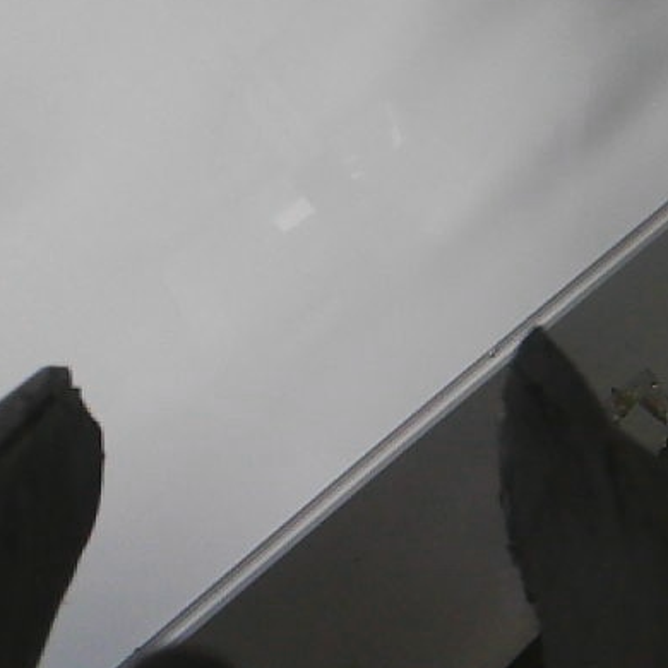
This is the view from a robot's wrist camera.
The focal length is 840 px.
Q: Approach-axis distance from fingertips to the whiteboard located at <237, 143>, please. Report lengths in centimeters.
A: Roughly 22.8 cm
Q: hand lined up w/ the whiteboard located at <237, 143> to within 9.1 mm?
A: No
